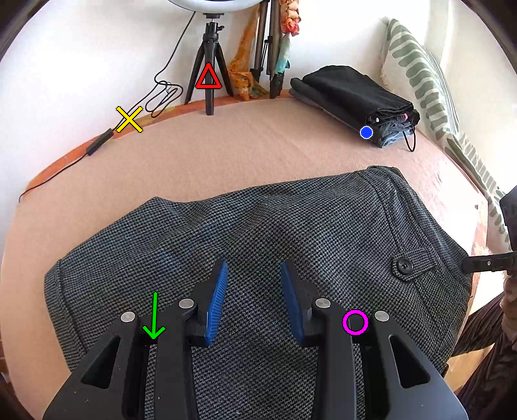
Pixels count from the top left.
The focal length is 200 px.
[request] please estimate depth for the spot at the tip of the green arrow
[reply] ~0.061m
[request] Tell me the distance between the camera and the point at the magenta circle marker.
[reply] ~0.067m
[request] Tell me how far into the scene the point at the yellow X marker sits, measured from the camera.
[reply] ~0.338m
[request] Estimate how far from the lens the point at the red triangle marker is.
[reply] ~0.302m
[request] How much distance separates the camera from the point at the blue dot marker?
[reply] ~0.298m
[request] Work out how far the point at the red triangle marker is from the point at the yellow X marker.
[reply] ~0.200m
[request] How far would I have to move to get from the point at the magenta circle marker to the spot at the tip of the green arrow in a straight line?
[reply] ~0.084m
